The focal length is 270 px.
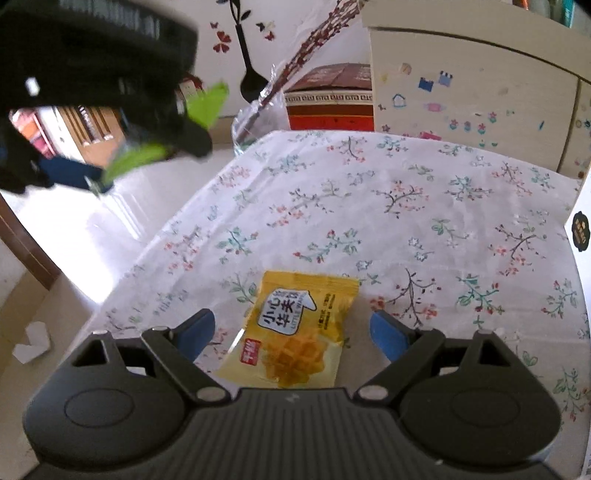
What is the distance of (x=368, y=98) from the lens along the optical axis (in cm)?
44.8

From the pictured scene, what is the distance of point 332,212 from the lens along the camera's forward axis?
0.771ft

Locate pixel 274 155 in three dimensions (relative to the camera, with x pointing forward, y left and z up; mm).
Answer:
(327, 22, 115)

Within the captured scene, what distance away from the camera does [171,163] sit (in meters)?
1.054

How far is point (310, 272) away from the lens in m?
0.194

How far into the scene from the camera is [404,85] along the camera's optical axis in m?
0.259

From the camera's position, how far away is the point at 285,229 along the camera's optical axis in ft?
0.759

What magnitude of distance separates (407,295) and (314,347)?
7.2cm

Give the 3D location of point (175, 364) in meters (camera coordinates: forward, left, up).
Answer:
(0.067, 0.032, -0.032)

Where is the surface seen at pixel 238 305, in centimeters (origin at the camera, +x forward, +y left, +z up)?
(18.7, 3.8, -4.0)

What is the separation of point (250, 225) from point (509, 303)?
8.61 inches

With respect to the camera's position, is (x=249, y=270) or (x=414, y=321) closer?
(x=414, y=321)

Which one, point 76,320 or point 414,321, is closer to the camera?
point 414,321

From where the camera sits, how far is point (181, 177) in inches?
37.23

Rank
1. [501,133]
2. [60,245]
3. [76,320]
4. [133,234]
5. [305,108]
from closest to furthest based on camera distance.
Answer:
[501,133]
[305,108]
[76,320]
[133,234]
[60,245]

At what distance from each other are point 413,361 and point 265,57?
924mm

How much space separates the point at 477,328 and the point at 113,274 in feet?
2.690

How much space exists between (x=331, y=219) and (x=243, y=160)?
17.0 centimetres

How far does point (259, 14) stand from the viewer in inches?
23.96

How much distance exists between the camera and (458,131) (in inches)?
10.44

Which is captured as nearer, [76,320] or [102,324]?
[102,324]

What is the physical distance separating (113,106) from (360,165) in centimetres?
25.3

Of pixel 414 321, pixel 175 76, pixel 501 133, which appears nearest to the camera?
pixel 175 76
